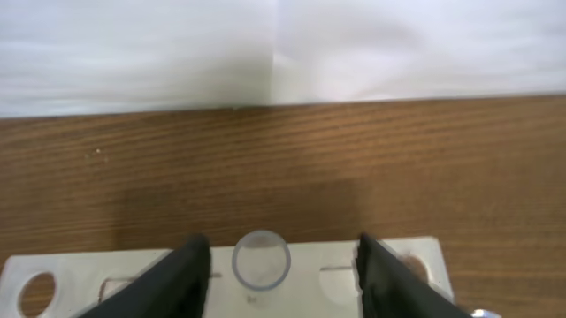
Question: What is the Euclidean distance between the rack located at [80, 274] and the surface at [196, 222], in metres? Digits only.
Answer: 0.104

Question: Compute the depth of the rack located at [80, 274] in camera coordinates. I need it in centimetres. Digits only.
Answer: 11.5

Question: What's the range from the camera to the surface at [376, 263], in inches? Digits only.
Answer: 3.0

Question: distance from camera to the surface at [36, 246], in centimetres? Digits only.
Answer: 20.5

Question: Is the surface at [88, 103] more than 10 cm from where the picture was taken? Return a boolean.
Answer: True

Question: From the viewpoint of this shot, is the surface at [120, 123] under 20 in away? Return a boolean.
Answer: True

